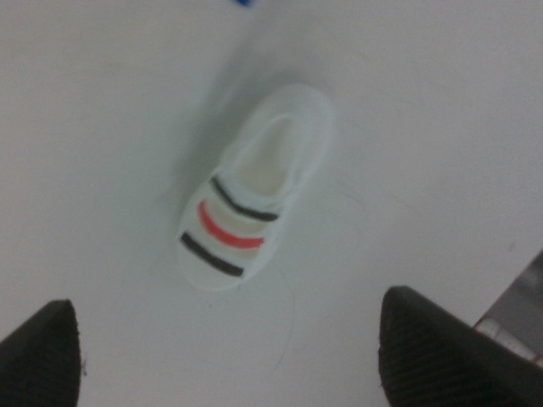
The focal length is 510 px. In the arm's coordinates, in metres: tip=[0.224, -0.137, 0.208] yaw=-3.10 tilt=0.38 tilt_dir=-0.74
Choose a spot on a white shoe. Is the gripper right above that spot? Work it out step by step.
White shoe: at (249, 193)
Spot straight below the gripper: (311, 214)
Offset right in the picture ≈ -0.027 m
Offset up in the picture ≈ 0.017 m
Picture right, in the arm's axes = (cos(yaw), sin(yaw)) = (cos(-3.10), sin(-3.10)) = (-0.999, -0.042)
Picture up, in the arm's axes = (-sin(yaw), cos(yaw)) = (0.042, -0.999)
Move = offset right × picture right + offset up × picture up = -0.027 × (-0.999, -0.042) + 0.017 × (0.042, -0.999) = (0.028, -0.016) m
New position = tip + move = (0.224, -0.137) + (0.028, -0.016) = (0.252, -0.153) m
Distance to move = √(0.028² + (-0.016)²) = 0.032 m
Lined up (within 0.02 m)? 0.032 ≥ 0.02, so no
